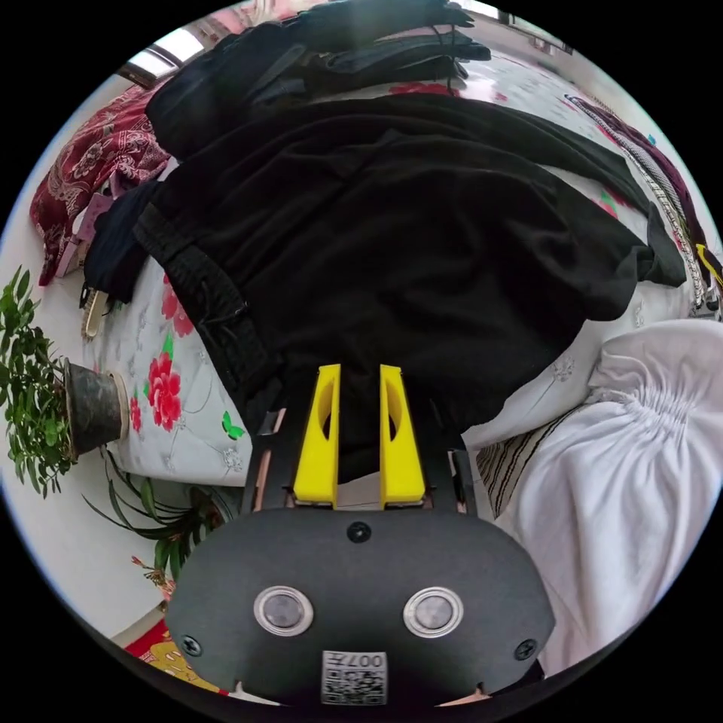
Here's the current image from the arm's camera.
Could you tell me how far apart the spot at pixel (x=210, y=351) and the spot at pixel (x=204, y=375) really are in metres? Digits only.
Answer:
0.059
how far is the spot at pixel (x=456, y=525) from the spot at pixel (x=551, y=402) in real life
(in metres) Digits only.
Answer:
0.198
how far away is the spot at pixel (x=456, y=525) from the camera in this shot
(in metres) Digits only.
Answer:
0.045
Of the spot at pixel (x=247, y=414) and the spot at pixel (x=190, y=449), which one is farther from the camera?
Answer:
spot at pixel (x=190, y=449)
